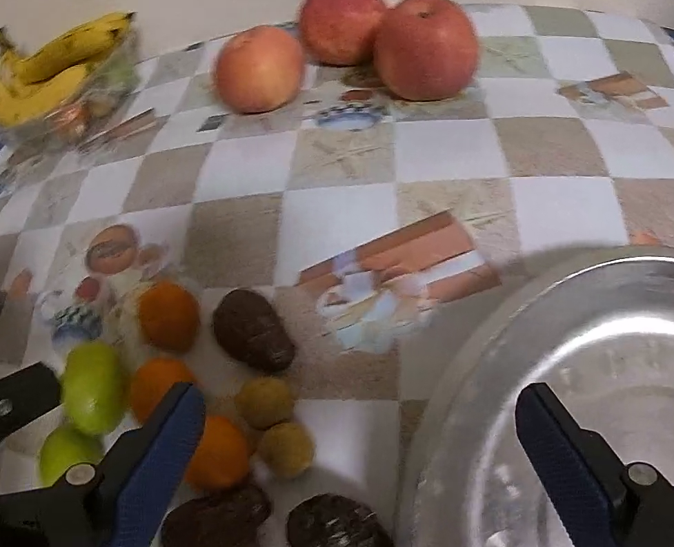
Prompt: What is the depth value of the big steel bowl seen at column 635, row 419, in mm? Just the number.
Response: 155

Prompt: Camera distance of point column 520, row 85, in mm? Just the number.
Response: 281

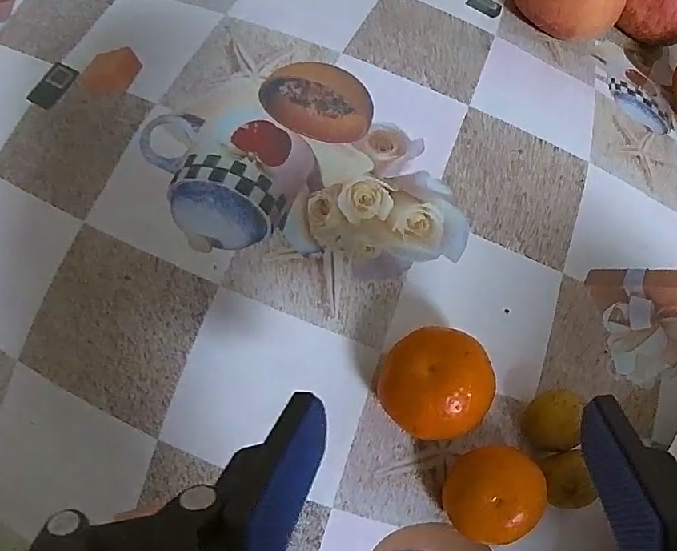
Prompt: What is the depth value of the checked tablecloth seen at column 519, row 187, in mm? Just the number.
Response: 211

Prompt: Camera distance of point column 94, row 9, in mm? Just the number.
Response: 216

